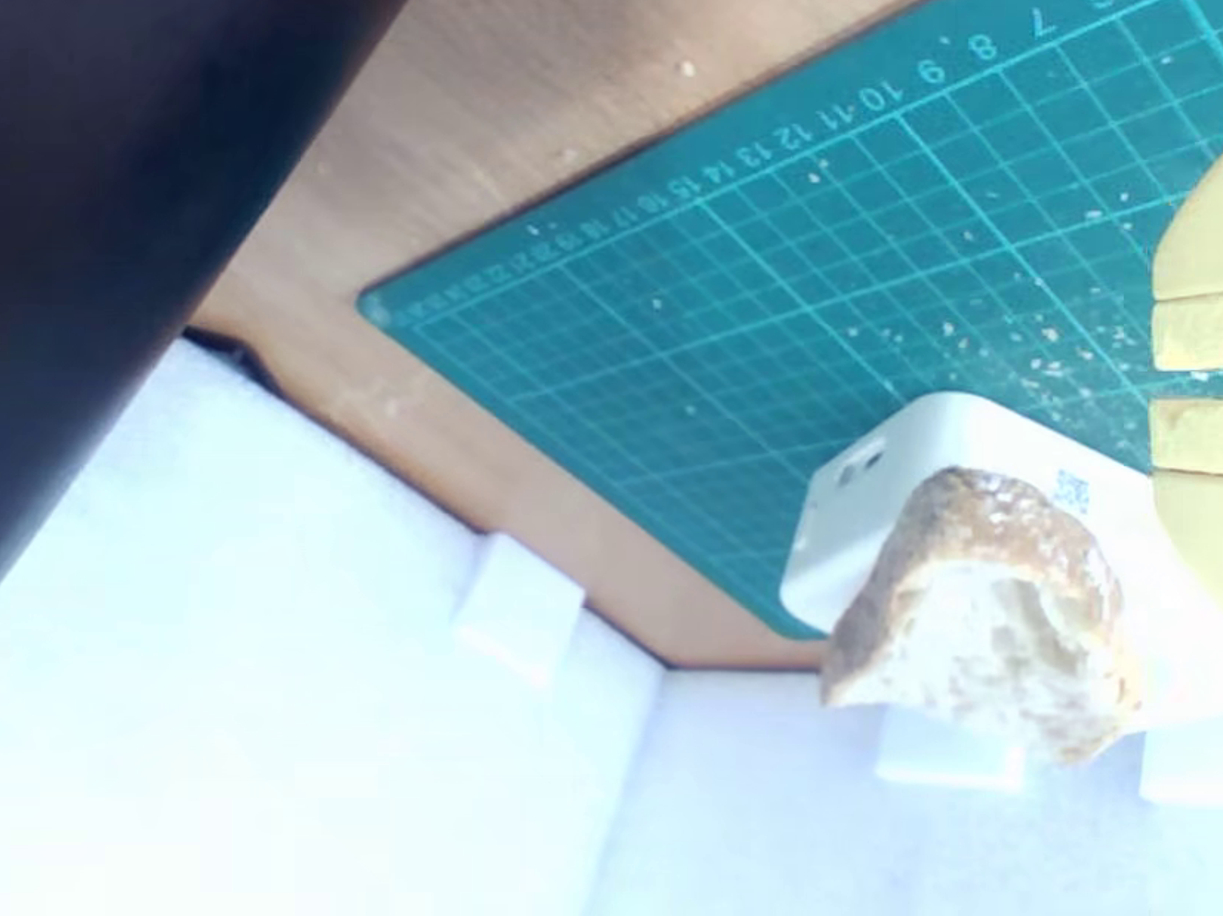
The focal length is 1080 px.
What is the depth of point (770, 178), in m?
0.333
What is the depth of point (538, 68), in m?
0.336
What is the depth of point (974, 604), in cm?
33.1
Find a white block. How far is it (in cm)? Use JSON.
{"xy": [523, 603], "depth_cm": 64.7}
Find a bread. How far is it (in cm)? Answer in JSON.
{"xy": [976, 637], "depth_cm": 34.5}
